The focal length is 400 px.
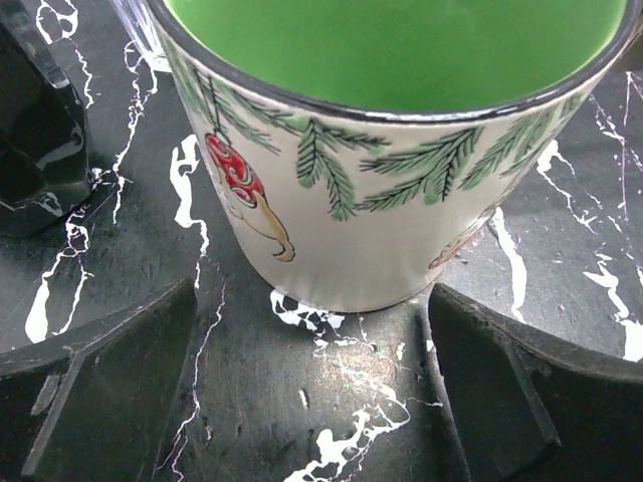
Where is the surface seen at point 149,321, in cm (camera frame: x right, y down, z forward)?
(-4.6, 2.2, 10.9)

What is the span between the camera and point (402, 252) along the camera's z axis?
0.103 metres

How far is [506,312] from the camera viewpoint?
158mm

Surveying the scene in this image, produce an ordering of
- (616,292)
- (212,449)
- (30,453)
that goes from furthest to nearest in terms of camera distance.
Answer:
(616,292), (212,449), (30,453)

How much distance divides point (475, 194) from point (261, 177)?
4.5 centimetres

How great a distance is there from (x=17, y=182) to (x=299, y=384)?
12.9 centimetres

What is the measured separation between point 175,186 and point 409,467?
15.1 centimetres

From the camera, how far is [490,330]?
0.096 meters

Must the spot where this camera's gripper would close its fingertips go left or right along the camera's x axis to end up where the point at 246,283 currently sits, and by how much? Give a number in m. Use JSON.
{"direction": "left", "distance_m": 0.026}

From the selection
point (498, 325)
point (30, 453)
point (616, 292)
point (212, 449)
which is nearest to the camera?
point (30, 453)

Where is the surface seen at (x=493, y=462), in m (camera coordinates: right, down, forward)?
(0.043, 0.053, 0.094)

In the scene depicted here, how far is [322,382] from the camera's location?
0.147 m

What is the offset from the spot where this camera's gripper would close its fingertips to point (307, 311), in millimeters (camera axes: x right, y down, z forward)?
(-1, 8, 9)

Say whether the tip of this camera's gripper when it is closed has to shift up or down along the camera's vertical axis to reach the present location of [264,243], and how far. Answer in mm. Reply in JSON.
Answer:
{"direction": "up", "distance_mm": 19}

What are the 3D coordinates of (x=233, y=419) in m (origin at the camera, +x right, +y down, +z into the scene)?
(-0.029, 0.063, 0.142)

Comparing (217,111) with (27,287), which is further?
(27,287)

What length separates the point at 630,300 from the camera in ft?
0.527

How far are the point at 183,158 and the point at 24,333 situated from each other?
100 millimetres

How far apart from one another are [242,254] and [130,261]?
48 mm

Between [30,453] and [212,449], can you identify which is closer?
[30,453]

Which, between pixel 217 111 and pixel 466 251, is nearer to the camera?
pixel 217 111

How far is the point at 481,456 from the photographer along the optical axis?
0.329 ft

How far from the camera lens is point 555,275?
0.165m

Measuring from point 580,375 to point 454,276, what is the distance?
0.333ft

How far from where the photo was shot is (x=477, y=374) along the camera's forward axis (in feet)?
0.337

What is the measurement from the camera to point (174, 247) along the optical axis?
17.1cm

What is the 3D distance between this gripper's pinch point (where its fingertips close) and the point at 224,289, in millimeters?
38
